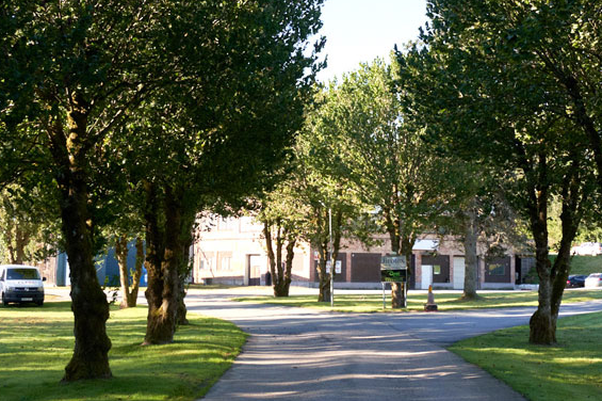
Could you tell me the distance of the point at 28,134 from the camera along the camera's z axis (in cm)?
1705

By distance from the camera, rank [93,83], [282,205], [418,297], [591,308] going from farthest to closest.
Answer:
[418,297] > [282,205] > [591,308] > [93,83]

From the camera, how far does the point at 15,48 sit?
1142cm

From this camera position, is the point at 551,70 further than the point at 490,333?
No

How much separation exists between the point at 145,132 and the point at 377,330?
15.4 m

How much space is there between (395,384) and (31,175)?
8881 millimetres

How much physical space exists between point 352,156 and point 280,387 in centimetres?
3027

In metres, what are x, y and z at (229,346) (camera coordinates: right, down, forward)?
(-2.16, 4.41, 23.89)

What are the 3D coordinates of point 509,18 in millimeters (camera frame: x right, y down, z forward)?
(4409, -3838, 16257)

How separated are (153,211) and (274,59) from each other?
267 inches

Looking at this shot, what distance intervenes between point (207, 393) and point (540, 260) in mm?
13018

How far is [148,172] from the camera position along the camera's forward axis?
1836 centimetres

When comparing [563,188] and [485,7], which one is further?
[563,188]

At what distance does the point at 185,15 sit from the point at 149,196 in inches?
330

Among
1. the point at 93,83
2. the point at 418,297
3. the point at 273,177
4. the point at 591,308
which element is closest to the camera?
the point at 93,83

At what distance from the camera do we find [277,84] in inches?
892

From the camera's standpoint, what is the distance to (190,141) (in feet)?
64.6

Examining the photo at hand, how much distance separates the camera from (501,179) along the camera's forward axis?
29.4 metres

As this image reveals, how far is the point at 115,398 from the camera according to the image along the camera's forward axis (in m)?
13.6

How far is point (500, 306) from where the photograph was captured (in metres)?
48.2

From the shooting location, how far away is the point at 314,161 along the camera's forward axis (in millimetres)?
46283

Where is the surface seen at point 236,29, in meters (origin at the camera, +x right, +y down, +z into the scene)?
(-1.40, -3.69, 16.92)

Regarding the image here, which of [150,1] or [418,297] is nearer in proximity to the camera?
[150,1]
